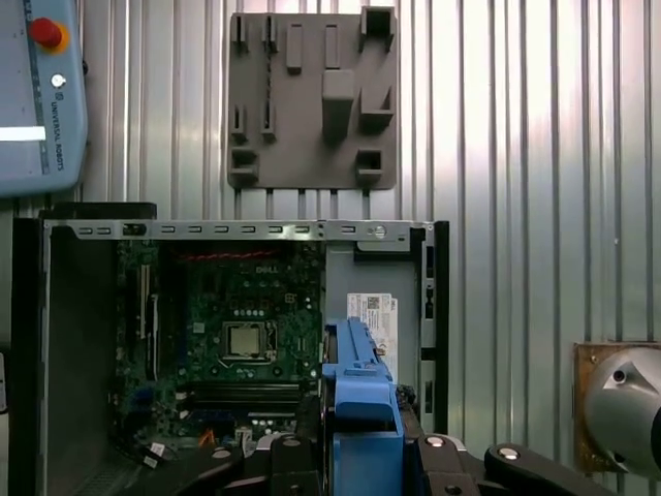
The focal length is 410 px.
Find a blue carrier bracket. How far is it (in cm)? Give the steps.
Pixel: (368, 436)
Edges: (335, 410), (396, 405)
Span in pixels = sqrt((396 - 335)^2 + (410 - 405)^2) = 61 px
True span: about 2.0 cm
Distance from the camera = focal length * true span / span in pixels = 410 * 2.0 / 61 = 13.4 cm
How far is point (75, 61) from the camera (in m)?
0.466
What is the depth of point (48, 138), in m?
0.465
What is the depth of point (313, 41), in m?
0.497
